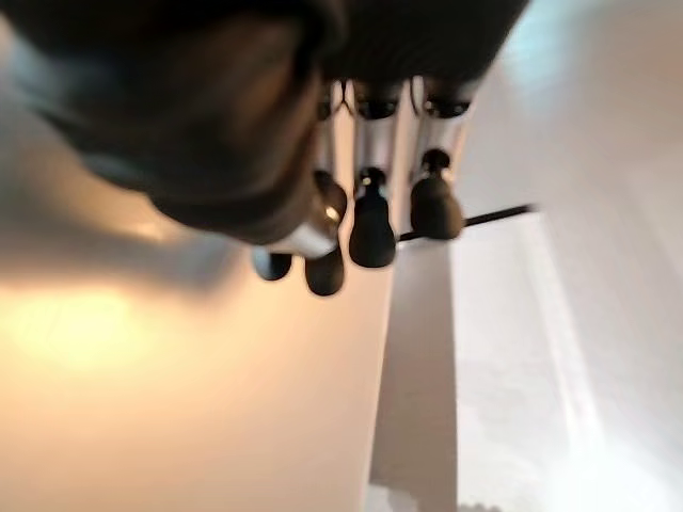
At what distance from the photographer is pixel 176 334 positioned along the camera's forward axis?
0.626 feet

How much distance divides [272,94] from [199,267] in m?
0.161

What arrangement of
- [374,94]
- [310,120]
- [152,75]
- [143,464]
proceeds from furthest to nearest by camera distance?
[143,464] > [374,94] > [310,120] > [152,75]

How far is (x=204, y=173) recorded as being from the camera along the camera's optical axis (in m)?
0.064

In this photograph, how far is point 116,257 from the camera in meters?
0.168

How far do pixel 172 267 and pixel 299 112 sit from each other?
151 millimetres

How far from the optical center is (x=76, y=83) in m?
0.050

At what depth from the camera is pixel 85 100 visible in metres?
0.052

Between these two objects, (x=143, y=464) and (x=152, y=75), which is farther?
(x=143, y=464)

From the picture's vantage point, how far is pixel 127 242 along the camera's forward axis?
172mm

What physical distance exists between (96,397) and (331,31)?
0.177m

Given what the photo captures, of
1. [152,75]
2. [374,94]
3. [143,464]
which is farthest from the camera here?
[143,464]

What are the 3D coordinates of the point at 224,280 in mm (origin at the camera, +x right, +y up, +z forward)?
(-65, -5, 218)

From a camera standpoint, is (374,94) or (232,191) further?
(374,94)

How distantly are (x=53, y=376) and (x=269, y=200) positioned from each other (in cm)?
14.0

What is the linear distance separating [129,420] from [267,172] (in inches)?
6.41

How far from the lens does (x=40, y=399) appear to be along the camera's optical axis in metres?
0.140

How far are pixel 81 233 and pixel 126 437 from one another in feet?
0.333

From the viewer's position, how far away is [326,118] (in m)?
0.109

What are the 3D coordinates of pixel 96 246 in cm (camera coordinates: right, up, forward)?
(-10.9, 1.2, 16.1)

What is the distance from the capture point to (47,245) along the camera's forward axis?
14.6cm

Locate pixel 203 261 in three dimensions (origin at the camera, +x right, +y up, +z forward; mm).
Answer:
(-75, 6, 206)

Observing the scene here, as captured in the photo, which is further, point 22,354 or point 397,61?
point 22,354
